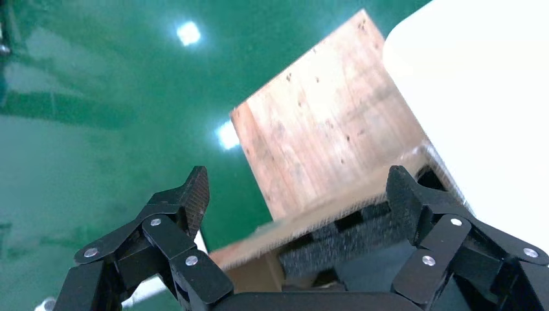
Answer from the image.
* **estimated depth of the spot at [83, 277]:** 3.3 inches.
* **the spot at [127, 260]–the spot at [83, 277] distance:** 0.6 inches.
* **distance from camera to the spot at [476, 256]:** 3.8 inches.
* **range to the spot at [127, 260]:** 3.8 inches.
